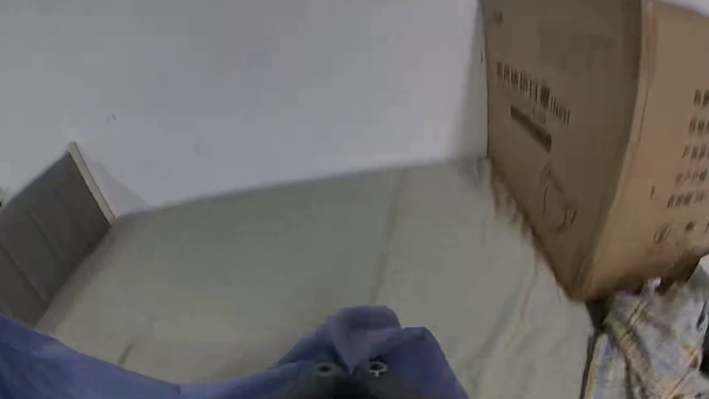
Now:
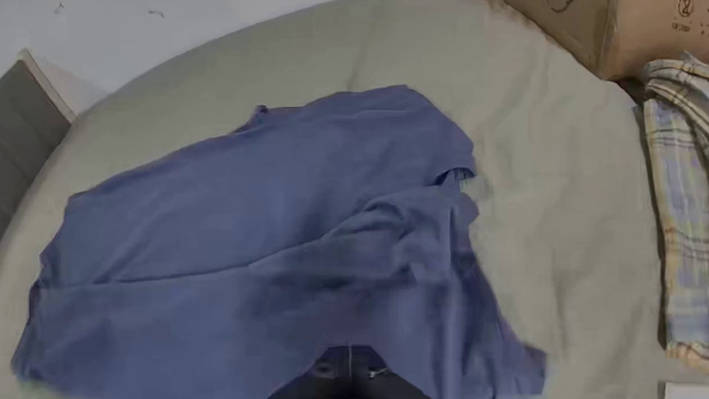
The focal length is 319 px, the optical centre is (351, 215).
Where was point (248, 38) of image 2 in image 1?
[285, 202]
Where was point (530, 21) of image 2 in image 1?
[528, 226]
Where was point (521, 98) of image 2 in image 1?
[499, 334]
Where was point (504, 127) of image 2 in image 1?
[479, 365]
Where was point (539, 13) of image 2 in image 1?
[535, 221]
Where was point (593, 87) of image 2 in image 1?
[561, 320]
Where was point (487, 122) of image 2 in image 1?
[468, 359]
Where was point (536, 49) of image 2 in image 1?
[524, 270]
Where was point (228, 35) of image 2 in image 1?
[266, 185]
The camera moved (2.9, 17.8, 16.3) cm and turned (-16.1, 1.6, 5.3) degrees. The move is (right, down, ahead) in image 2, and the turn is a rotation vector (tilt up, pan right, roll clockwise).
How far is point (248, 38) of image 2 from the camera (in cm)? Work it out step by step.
Same point in image 1: (285, 202)
Lens distortion: too large to triangulate
Depth ≈ 70.7 cm
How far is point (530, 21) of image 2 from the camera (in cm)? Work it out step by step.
Same point in image 1: (528, 226)
Lens distortion: too large to triangulate
Depth ≈ 47.5 cm
